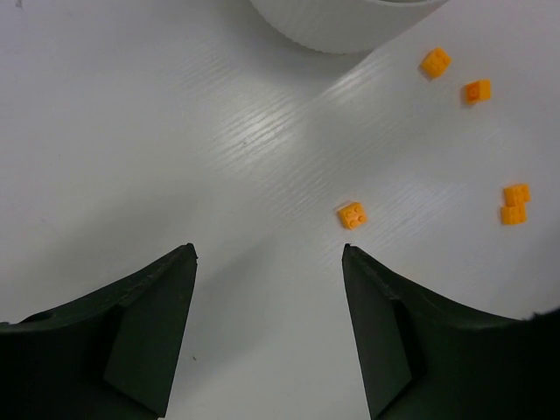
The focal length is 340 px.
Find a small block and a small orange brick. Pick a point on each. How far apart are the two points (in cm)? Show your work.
Small block: pixel (436, 61), depth ≈ 26.4 cm
Small orange brick: pixel (353, 214), depth ≈ 26.1 cm
Offset across the image ≈ 13.6 cm
Depth offset = 26.4 − 26.1 = 0.3 cm
Total distance = √(offset across the image² + depth offset²) = √(13.6² + 0.3²) = 13.6 cm
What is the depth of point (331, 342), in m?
0.273
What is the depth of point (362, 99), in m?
0.262
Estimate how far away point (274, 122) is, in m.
0.248
